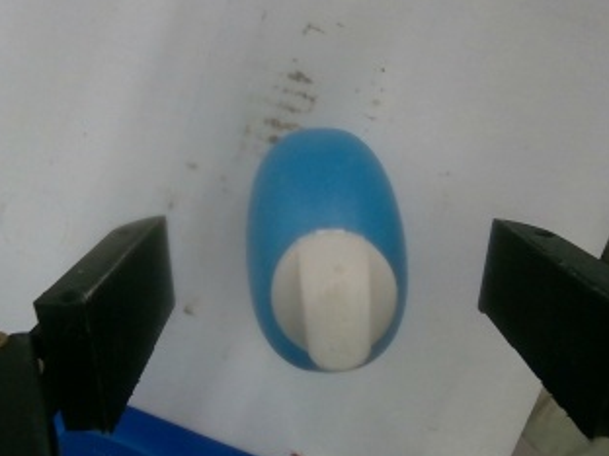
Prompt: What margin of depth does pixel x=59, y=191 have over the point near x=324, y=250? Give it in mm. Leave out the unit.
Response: 183

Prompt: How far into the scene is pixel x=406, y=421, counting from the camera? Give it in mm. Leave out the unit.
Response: 311

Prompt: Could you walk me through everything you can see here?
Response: A smooth blue oval object with a round white part and a raised white ridge sits on a pale, smudged surface. Dark gripper fingers reach in from the left and right edges. Something bright blue shows at the bottom left, and a bit of something beige is at the bottom right.

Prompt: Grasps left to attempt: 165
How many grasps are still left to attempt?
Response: There are 165 grasps left to attempt.

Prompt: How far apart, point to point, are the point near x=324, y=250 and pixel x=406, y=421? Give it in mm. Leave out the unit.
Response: 253

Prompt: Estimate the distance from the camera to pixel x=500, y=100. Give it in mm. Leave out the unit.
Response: 291

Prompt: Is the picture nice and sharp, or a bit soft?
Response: It's a bit soft and grainy.

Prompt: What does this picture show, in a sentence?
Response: It shows a blue and white rounded object on a marked, light-coloured surface between two dark gripper fingers.

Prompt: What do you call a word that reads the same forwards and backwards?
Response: A palindrome

